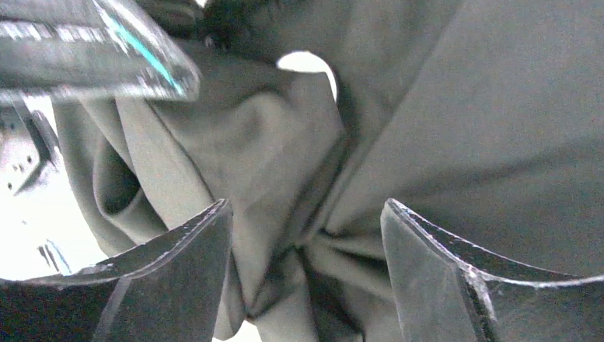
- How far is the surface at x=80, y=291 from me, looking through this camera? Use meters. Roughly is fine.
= 0.05
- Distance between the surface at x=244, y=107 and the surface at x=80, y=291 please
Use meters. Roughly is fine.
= 0.13
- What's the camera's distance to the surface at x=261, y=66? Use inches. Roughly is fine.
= 7
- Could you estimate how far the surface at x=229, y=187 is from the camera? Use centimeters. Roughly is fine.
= 17
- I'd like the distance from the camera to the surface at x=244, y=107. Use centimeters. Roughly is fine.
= 17
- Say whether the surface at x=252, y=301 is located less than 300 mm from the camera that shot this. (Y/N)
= Y
